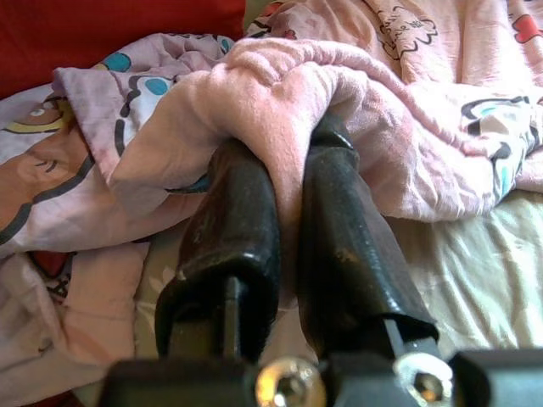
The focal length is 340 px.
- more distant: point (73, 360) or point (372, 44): point (372, 44)
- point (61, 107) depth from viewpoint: 375 mm
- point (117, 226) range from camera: 323 mm
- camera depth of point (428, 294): 328 mm
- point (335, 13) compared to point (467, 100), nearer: point (467, 100)
